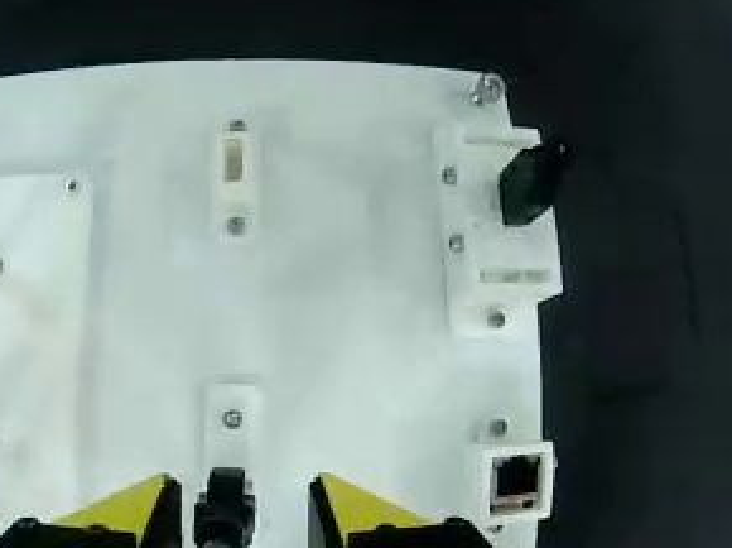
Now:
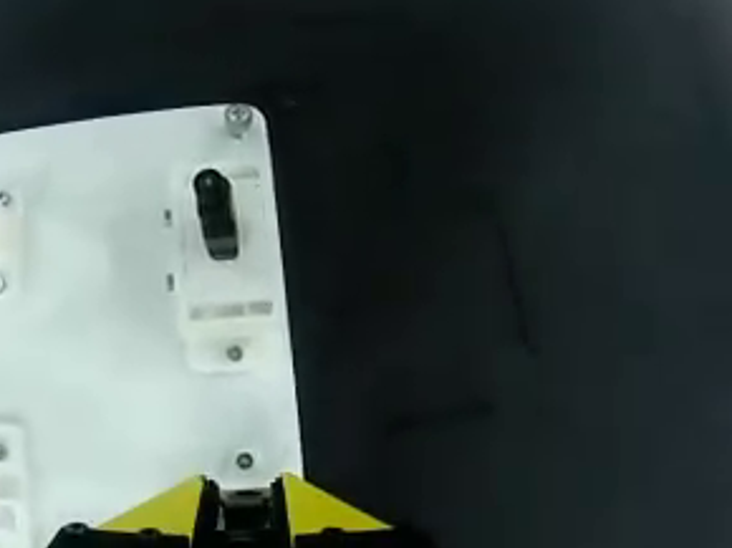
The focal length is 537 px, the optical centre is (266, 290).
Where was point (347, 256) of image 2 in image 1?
[574, 236]
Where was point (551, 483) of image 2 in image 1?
[706, 458]
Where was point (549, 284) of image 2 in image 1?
[713, 281]
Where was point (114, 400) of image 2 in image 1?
[372, 361]
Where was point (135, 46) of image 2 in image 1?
out of view
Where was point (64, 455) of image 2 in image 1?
[312, 420]
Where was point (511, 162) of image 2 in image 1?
[687, 168]
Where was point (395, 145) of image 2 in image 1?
[604, 137]
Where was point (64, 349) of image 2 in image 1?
[316, 304]
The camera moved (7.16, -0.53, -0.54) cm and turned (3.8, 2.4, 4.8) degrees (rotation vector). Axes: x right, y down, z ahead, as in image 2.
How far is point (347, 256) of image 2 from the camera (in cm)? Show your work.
In image 1: (574, 236)
Lens distortion: too large to triangulate
Depth by eye ~ 17.3 cm
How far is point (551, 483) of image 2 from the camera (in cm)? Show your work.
In image 1: (706, 458)
Lens distortion: too large to triangulate
Depth by eye ~ 15.4 cm
